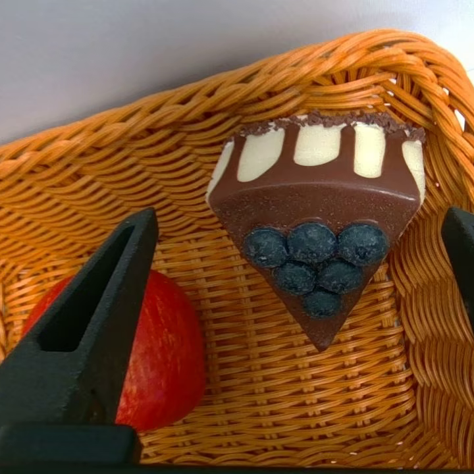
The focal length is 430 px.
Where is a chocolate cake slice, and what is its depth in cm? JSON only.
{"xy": [315, 196], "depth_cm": 13.6}
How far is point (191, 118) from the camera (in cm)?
16.3
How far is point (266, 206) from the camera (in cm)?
14.1
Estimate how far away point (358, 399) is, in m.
0.21
